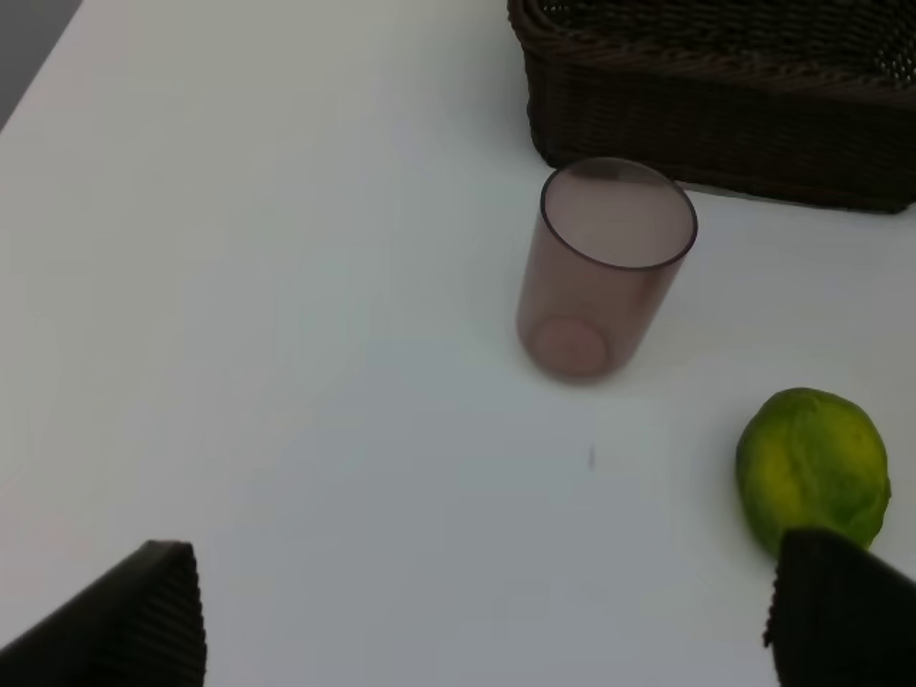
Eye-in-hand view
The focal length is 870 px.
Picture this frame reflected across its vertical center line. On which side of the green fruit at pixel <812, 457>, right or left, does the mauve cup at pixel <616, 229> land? right
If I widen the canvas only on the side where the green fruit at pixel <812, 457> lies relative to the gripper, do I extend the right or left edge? right
